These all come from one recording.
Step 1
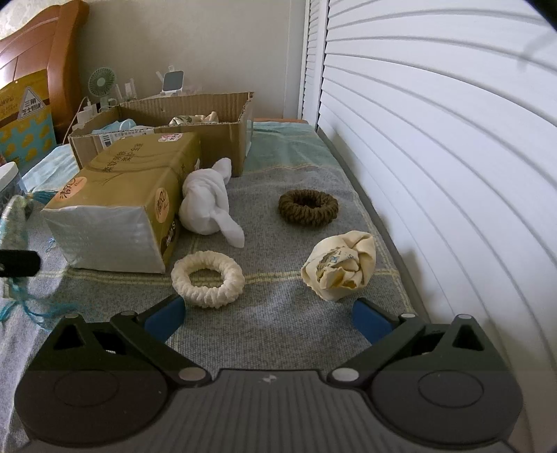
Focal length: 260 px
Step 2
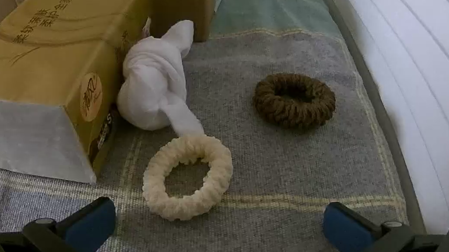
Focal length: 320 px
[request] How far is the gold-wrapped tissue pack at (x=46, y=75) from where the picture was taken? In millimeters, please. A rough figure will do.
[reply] 133 millimeters
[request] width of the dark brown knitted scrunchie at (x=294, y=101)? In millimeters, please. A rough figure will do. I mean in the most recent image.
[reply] 49 millimeters
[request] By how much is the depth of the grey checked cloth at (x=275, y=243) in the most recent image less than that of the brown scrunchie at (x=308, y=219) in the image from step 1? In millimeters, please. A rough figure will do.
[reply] 53 millimeters
